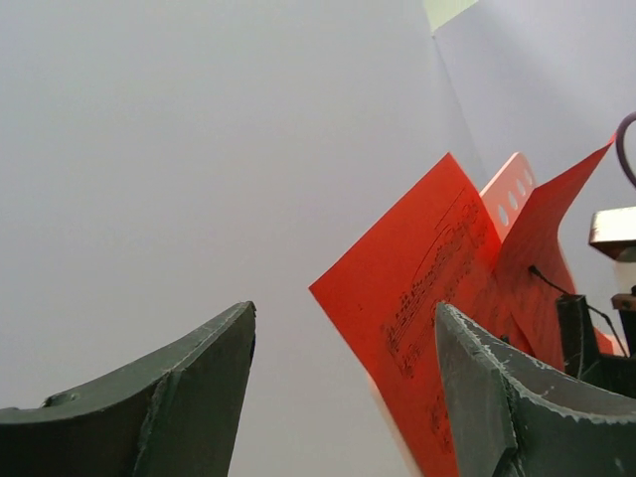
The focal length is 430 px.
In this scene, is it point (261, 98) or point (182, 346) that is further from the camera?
point (261, 98)

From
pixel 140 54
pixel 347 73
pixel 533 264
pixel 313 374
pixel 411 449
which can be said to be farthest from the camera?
pixel 347 73

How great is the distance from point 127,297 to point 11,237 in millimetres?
106

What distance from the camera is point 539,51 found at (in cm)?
80.8

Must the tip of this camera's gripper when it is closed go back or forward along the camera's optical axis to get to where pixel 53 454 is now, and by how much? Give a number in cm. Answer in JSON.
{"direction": "back", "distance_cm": 9.2}

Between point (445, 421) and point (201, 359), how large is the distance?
0.154 m

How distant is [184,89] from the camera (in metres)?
0.518

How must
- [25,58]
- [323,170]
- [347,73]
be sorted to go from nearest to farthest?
[25,58] < [323,170] < [347,73]

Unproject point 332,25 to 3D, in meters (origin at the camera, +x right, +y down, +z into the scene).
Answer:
(0.026, -0.353, 0.710)

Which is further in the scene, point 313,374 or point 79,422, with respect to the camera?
point 313,374

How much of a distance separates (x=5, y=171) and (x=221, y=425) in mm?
382

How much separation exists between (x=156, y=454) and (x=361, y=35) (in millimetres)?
792

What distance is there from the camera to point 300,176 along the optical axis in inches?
23.73

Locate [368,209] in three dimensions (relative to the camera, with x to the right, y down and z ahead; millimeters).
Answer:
(81, -46, 676)

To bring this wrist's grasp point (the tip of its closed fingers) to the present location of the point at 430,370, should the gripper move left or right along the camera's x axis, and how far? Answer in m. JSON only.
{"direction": "right", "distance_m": 0.049}

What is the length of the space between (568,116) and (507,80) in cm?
15.1

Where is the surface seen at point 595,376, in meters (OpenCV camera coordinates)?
(0.198, 0.099, 0.282)

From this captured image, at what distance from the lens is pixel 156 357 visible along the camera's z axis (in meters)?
0.101

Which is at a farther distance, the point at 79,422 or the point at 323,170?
the point at 323,170

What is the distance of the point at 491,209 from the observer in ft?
1.160

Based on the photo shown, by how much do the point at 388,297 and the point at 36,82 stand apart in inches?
15.78

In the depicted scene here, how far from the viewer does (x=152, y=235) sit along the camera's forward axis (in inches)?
18.21

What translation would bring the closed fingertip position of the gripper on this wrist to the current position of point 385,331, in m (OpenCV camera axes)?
(0.024, 0.019, 0.055)

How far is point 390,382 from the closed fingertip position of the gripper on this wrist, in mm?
66

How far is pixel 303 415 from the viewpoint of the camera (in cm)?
54.1

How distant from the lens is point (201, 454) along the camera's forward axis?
4.05 inches

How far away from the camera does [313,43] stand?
674 mm
